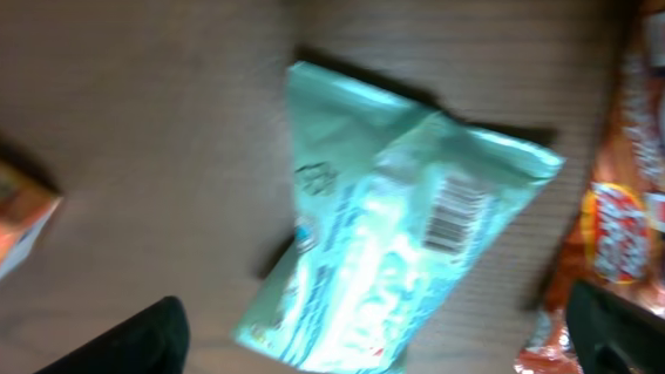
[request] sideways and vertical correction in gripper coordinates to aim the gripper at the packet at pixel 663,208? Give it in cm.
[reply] Right: 8.2 centimeters and up: 2.1 centimeters.
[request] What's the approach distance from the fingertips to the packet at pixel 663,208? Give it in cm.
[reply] 2.0 centimeters.
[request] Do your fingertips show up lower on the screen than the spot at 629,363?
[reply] No.
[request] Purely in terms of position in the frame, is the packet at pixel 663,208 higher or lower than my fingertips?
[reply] Higher.
